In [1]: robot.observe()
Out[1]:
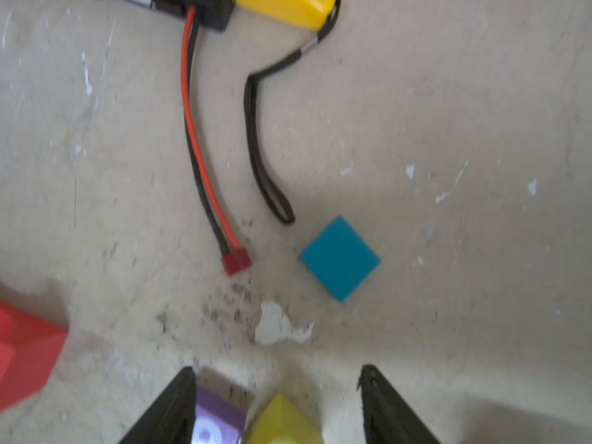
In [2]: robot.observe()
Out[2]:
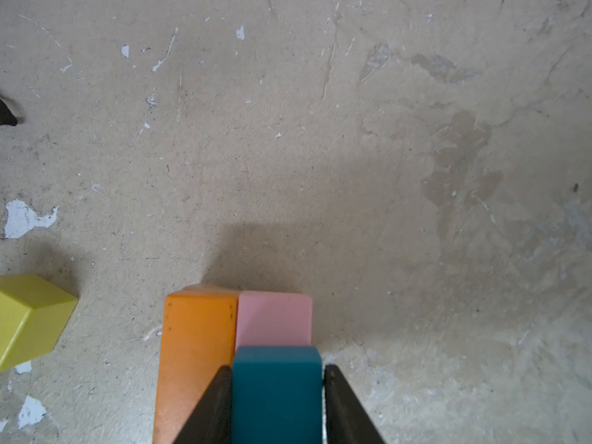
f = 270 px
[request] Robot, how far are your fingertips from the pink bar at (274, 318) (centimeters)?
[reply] about 2.1 cm
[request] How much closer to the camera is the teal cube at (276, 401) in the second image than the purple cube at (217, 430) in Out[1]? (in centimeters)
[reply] 3.3 cm
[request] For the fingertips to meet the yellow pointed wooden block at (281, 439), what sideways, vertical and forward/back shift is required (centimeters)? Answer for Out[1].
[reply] 0.3 cm to the right, 3.0 cm down and 0.1 cm back
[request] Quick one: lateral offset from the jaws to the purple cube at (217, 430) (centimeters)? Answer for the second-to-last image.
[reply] 2.6 cm to the left
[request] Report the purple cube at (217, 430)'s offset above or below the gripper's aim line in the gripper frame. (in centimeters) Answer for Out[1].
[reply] 4.3 cm down
